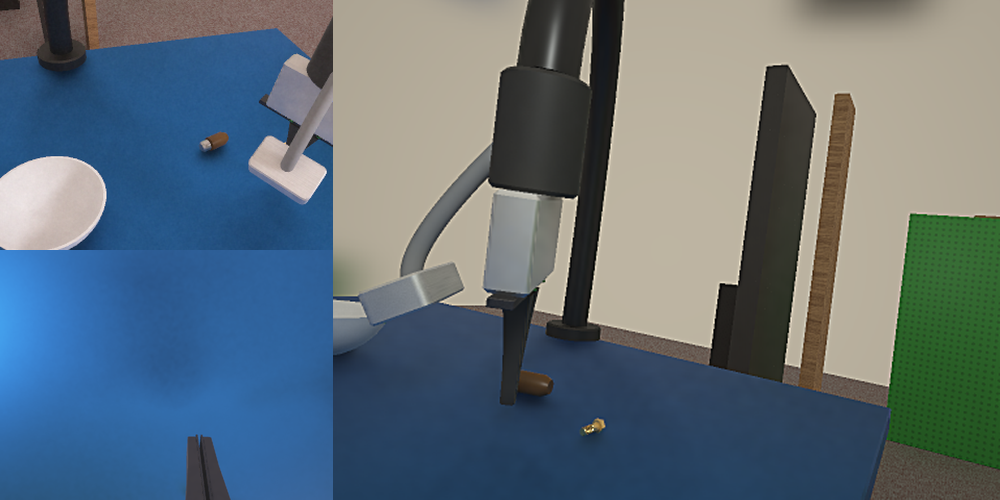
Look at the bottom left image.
### I'd like the distance from the camera to the spot at pixel <94, 319>.
Close to 0.082 m.

### Q: distance between the spot at pixel <6, 316> and the spot at pixel <300, 483>?
Somewhere around 0.161 m.

### How far into the scene is the spot at pixel <300, 483>, counting from the camera?
Estimated at 0.135 m.

### More than 0.2 m between the camera and the spot at pixel <136, 448>?
No.

### Depth of the spot at pixel <6, 316> from the viewer?
Looks like 0.079 m.

### Distance of the spot at pixel <66, 382> from the lens?
Somewhere near 0.092 m.

